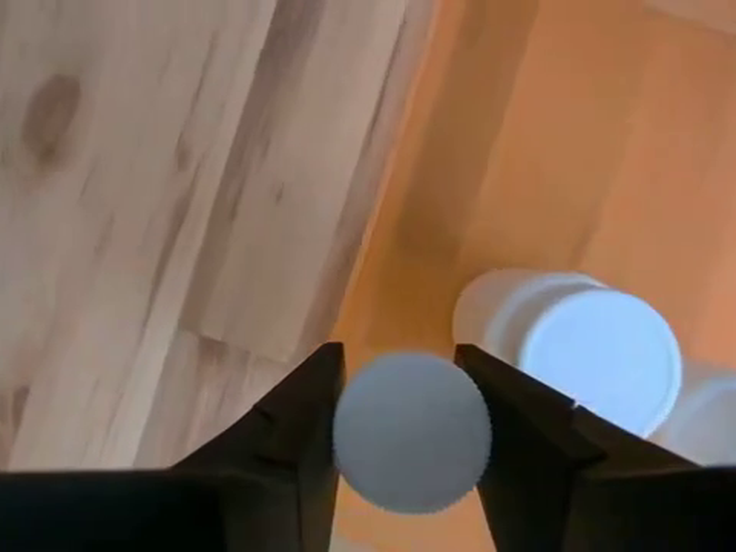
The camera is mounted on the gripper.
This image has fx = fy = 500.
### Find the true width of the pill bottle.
Approximately 2.5 centimetres

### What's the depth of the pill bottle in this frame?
Approximately 7.8 centimetres

